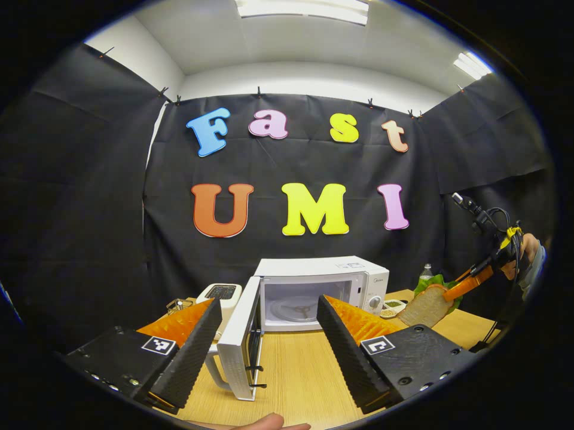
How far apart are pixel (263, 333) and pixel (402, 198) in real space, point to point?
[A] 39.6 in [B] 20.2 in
[A] 39.6 in
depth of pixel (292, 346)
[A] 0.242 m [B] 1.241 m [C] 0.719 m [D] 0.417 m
[D] 0.417 m
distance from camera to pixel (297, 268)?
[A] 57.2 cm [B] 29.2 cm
[A] 57.2 cm
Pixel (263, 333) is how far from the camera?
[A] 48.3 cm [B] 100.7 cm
[A] 48.3 cm
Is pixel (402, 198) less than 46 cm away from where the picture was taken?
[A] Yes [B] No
[B] No
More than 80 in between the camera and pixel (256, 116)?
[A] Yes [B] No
[B] No
